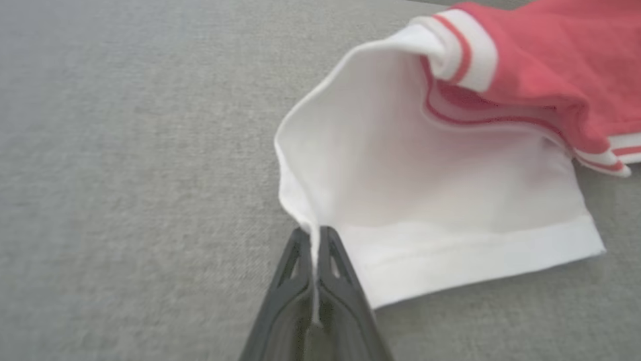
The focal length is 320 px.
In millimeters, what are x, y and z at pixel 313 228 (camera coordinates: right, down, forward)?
(-2, 14, 95)

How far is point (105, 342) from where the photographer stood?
81mm

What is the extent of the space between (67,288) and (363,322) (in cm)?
8.6

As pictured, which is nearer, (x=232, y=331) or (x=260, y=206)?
(x=232, y=331)

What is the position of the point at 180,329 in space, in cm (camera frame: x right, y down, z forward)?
(-3.9, 4.2, 8.6)

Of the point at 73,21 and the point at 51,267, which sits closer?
the point at 51,267

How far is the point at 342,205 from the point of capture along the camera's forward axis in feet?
0.360

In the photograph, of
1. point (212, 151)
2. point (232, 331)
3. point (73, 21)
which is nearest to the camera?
point (232, 331)

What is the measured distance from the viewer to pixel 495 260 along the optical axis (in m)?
0.110

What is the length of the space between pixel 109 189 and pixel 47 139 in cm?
3.9

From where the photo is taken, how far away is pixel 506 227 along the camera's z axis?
4.58 inches

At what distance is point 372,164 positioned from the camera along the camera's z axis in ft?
0.371

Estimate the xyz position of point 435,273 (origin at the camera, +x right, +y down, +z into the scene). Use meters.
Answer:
(0.038, 0.030, 0.104)

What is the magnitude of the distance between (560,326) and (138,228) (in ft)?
0.469

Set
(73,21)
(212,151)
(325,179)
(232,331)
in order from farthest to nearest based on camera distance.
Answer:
(73,21)
(212,151)
(325,179)
(232,331)

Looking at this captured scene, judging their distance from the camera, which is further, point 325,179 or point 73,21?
point 73,21

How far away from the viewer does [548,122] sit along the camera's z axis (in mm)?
120

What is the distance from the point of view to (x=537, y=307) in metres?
0.105

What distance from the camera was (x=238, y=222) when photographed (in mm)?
109

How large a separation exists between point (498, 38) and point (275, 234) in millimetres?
92

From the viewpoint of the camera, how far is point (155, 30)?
7.44 inches

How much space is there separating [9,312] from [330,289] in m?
0.090

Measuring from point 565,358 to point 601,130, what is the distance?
10.4cm
